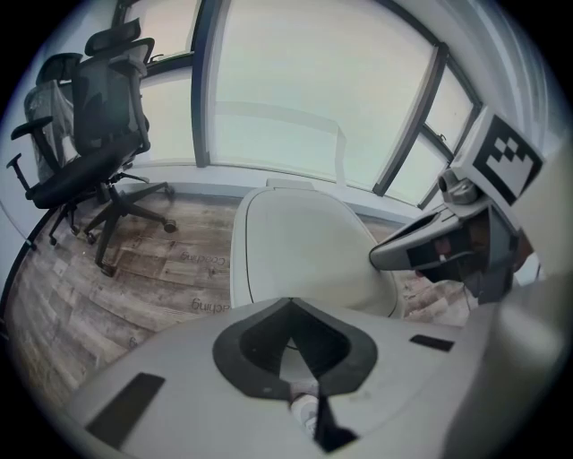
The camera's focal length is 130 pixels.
Measured from the camera, point (384, 236) is 931 millimeters away.
The camera sees point (383, 233) at a depth of 951 millimeters.
Between point (299, 114) and point (363, 168), the one that lies farther from the camera is point (363, 168).
The distance from the camera to point (335, 117) comes out to 804 millimeters.
Between point (404, 163) and point (175, 134), the object deeper in the scene is point (404, 163).
Going straight from point (335, 117) to point (363, 168) covers 545 millimeters.
